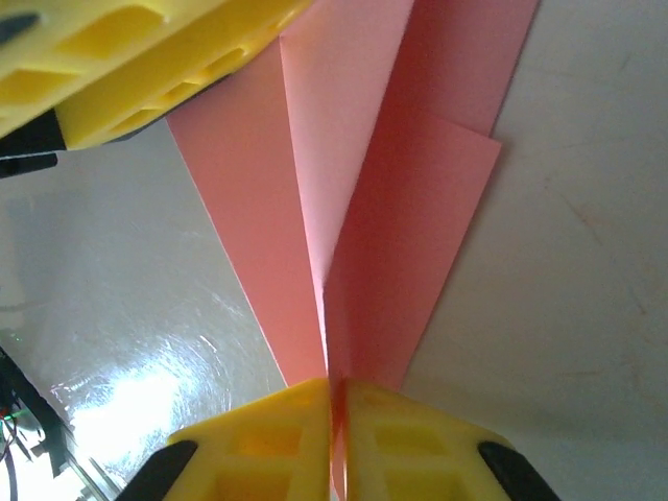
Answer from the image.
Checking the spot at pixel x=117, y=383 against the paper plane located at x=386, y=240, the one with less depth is the paper plane located at x=386, y=240.
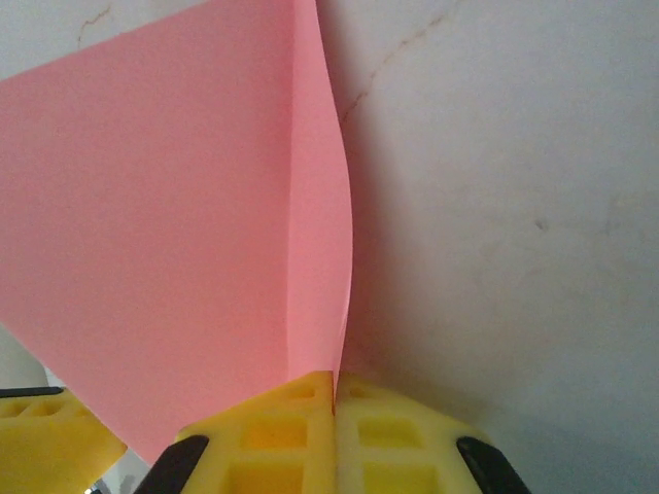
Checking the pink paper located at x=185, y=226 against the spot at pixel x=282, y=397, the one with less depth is the spot at pixel x=282, y=397.
